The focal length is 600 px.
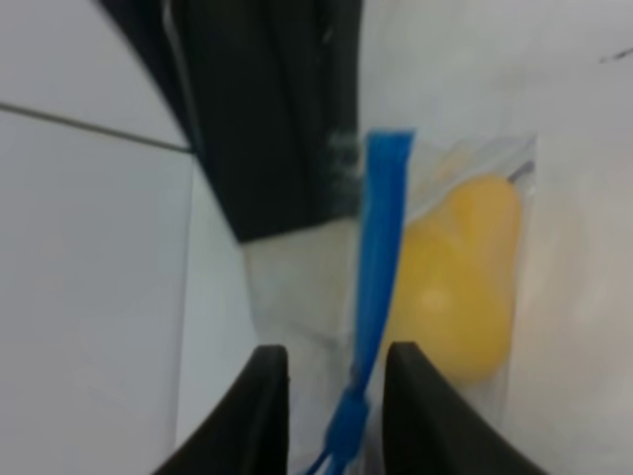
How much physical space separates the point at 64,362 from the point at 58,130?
17.8 centimetres

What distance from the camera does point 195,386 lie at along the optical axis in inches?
19.21

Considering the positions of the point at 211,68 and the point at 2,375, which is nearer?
the point at 211,68

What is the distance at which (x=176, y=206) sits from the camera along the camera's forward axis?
1.729 feet

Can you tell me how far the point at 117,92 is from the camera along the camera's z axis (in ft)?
1.674

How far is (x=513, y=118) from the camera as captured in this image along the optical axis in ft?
0.892

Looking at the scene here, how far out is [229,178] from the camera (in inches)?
4.80

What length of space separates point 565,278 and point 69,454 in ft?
1.215

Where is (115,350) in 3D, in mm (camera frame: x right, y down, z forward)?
(-161, 86, 472)

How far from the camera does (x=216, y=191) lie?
12.4 cm

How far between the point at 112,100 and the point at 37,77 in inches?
2.36

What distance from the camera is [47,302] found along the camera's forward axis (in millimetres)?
445

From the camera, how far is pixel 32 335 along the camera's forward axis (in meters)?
0.434

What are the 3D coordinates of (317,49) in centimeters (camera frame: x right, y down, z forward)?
(-0.1, -3.7, 11.5)

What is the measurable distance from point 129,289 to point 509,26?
13.67 inches

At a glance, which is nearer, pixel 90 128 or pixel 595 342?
pixel 595 342

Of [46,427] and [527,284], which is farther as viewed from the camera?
[46,427]
